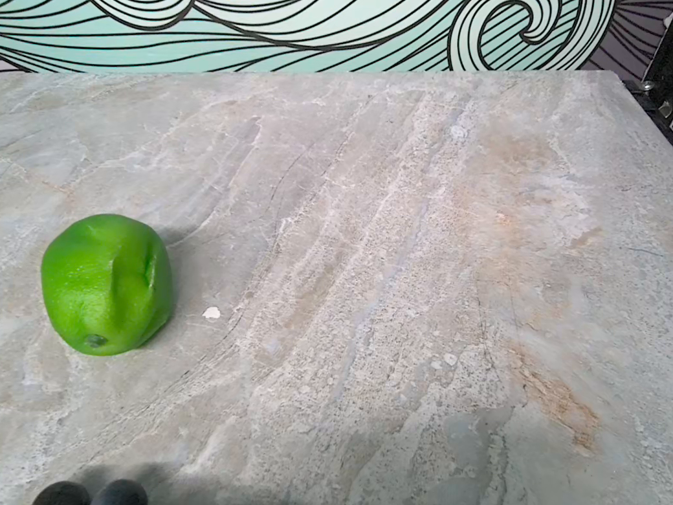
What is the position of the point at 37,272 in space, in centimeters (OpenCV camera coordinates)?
(-16.4, 1.2, 25.7)

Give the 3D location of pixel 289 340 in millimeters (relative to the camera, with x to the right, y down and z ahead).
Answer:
(-22, 42, 216)

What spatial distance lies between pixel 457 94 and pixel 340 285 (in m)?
0.22

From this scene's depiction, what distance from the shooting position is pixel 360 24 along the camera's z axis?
0.41 m

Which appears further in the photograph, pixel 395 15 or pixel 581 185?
pixel 395 15

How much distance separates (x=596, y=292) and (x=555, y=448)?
0.304 feet

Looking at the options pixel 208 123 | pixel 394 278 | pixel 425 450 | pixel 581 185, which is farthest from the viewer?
pixel 208 123

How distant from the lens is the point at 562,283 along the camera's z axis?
9.12 inches

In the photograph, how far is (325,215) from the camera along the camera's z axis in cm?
27.7

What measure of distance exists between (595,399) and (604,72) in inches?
12.71

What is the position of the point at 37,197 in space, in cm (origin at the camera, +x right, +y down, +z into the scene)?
(-19.1, -3.2, 30.2)

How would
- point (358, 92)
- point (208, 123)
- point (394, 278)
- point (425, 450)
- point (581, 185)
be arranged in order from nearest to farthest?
point (425, 450) → point (394, 278) → point (581, 185) → point (208, 123) → point (358, 92)

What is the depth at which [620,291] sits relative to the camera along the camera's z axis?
0.741 ft

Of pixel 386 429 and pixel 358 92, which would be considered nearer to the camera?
pixel 386 429

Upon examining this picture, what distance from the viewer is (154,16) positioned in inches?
16.26

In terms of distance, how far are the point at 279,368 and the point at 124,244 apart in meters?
0.09

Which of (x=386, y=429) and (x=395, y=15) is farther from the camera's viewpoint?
(x=395, y=15)

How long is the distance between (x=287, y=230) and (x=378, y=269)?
6.2 centimetres

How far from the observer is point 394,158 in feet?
1.04

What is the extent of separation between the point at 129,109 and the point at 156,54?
0.281ft

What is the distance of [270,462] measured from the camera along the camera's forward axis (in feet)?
0.58

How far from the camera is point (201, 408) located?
0.639ft

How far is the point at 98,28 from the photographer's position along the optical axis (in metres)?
0.42
